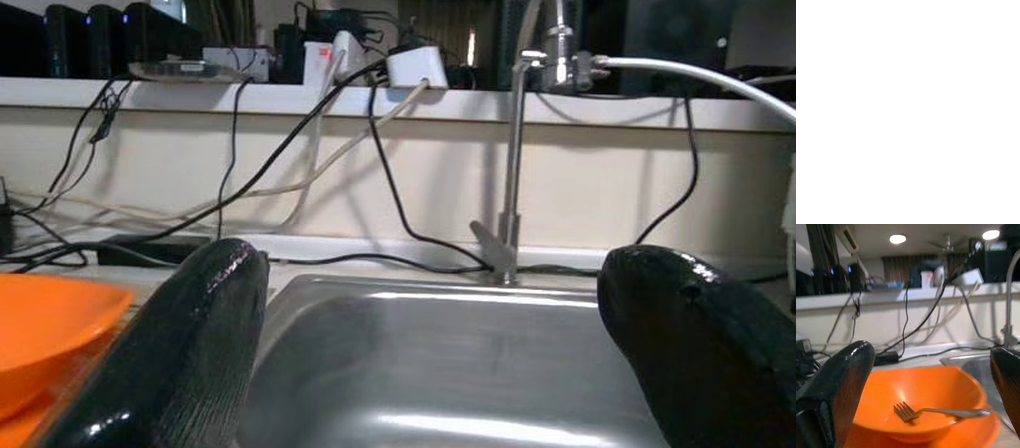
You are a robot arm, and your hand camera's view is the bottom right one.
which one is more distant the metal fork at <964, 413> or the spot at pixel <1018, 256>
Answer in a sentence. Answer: The spot at pixel <1018, 256>, it's more distant.
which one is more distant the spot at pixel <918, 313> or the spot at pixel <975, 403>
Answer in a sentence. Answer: The spot at pixel <918, 313>, it's more distant.
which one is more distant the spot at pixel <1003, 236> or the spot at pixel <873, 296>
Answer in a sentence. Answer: The spot at pixel <1003, 236>, it's more distant.
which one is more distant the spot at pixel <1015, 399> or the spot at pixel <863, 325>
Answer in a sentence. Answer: The spot at pixel <863, 325>, it's more distant.
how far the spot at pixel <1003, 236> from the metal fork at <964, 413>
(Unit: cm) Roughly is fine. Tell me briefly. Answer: Looks like 89 centimeters.
